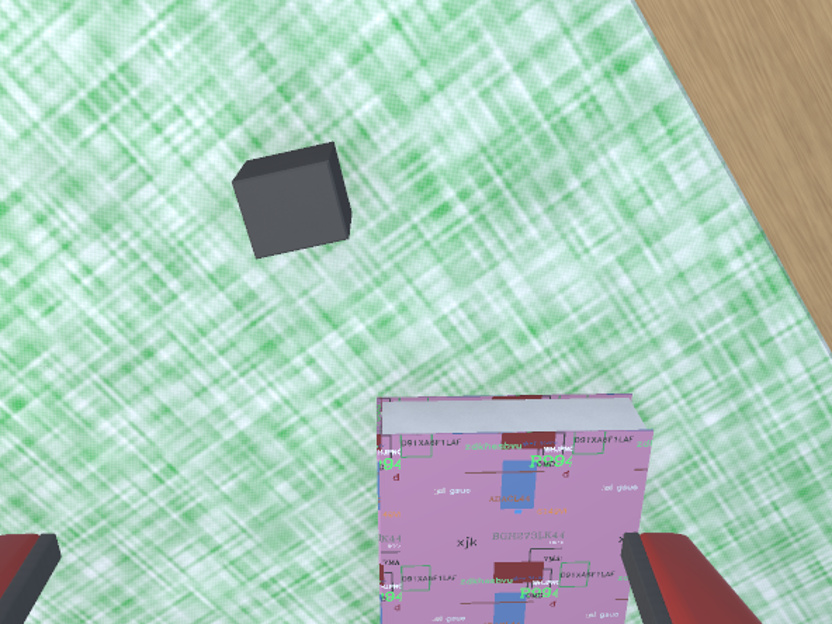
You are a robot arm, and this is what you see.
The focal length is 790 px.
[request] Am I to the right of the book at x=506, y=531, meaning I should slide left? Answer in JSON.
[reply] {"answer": false}
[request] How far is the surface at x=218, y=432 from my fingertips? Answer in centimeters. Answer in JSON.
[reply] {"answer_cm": 30.9}
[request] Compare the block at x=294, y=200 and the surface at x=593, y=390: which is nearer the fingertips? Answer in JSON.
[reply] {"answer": "block at x=294, y=200"}
